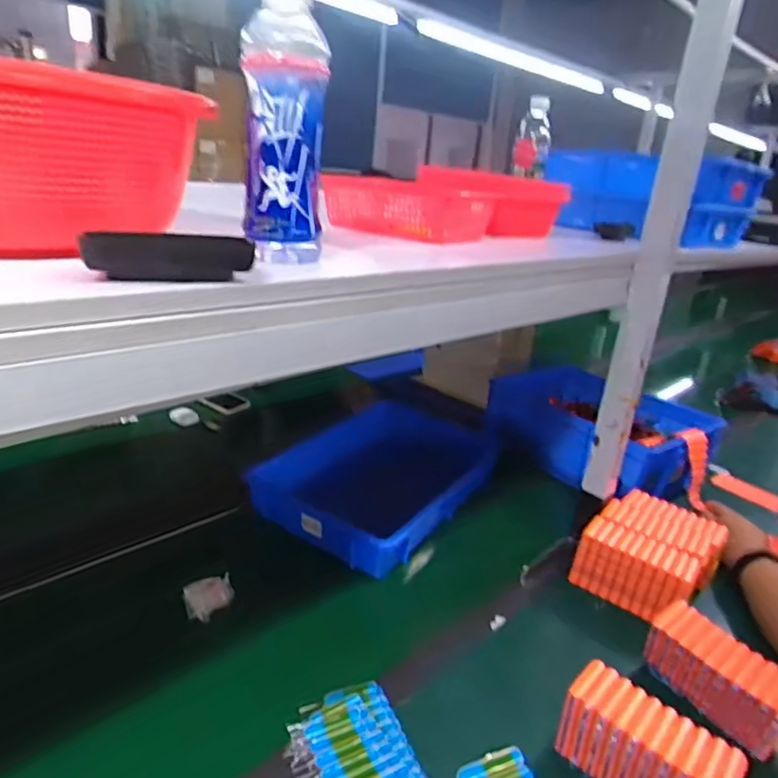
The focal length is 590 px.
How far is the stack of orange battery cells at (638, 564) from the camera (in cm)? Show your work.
Opposite edges: (587, 524), (706, 584)
Physical size ≈ 21.4 cm
Size in pixels = sqrt((706 - 587)^2 + (584 - 524)^2) = 133 px
Distance = focal length * physical size / size in pixels = 590 * 21.4 / 133 = 94.9 cm
